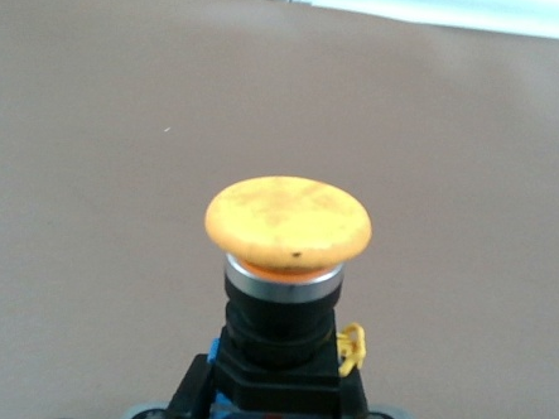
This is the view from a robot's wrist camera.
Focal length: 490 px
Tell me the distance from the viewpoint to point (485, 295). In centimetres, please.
About 22.9 centimetres
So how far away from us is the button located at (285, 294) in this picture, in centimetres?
About 11.2 centimetres
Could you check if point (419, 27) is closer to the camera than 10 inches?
No
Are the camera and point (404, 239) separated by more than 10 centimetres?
Yes
